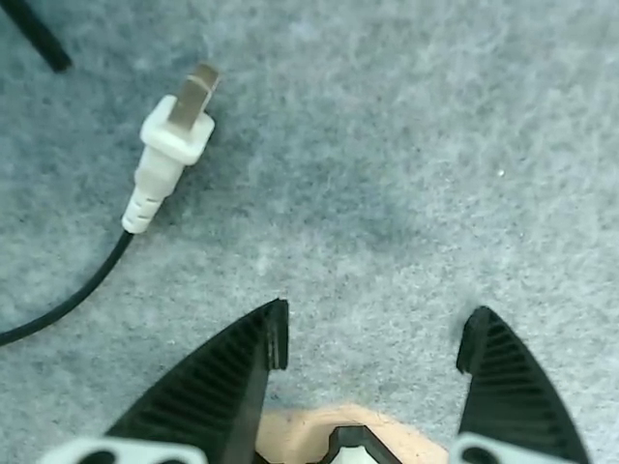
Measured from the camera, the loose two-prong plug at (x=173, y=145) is 4.1 inches away.
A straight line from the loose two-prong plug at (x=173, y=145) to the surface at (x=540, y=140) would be 3.8 inches long.
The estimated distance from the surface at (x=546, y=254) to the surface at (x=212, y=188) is 4.1 inches.
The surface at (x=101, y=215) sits 5.4 inches from the camera.
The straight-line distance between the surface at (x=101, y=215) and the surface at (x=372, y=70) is 3.6 inches.
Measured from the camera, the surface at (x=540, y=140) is 4.7 inches away.
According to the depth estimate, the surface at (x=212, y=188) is 5.1 inches from the camera.
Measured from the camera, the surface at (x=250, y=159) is 4.9 inches away.
